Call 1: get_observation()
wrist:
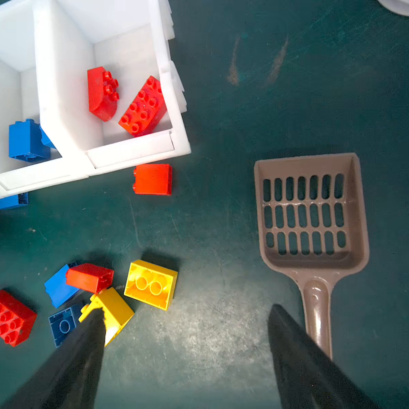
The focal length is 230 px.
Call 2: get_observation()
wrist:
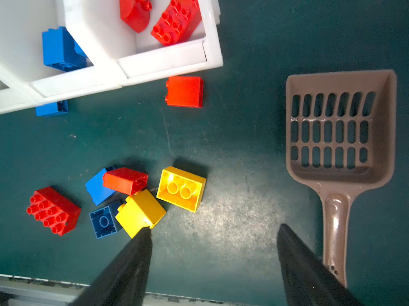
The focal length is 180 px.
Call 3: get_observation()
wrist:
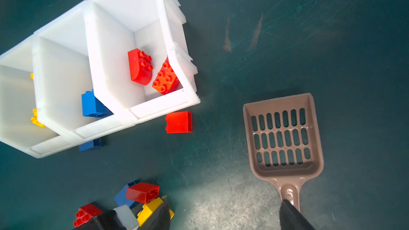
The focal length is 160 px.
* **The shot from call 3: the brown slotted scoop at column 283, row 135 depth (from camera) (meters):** 0.221
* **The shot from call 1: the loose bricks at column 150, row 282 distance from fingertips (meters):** 0.150
